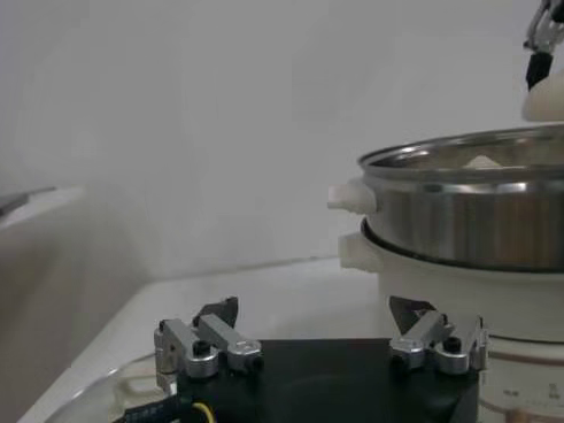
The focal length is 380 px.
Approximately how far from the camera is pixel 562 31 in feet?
1.245

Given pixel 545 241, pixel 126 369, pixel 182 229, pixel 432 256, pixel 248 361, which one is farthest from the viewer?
pixel 182 229

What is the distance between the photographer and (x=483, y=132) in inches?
18.44

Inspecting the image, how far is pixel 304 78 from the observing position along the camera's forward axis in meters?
0.670

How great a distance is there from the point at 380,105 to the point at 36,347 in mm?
862

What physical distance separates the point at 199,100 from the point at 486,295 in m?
0.578

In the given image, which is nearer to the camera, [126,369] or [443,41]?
[126,369]

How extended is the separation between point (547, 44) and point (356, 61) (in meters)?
0.324

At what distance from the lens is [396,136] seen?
0.686m

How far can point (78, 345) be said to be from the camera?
809mm

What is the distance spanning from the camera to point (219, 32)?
2.165 ft

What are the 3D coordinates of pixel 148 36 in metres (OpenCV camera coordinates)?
(-0.232, -0.306, 0.667)

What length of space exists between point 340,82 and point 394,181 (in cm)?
42.1

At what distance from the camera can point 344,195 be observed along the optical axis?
35.2 cm

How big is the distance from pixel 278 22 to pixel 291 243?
0.399 meters

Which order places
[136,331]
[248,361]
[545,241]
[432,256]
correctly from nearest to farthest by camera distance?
[248,361] → [545,241] → [432,256] → [136,331]

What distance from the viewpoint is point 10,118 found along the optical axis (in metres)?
0.710

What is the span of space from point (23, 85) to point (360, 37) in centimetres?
60.9

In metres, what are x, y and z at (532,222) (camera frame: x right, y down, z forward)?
(0.161, 0.007, 0.235)

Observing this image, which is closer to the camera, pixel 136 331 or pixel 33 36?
pixel 136 331

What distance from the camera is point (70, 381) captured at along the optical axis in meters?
0.472

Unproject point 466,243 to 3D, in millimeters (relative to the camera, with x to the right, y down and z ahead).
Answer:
(132, 22, 263)
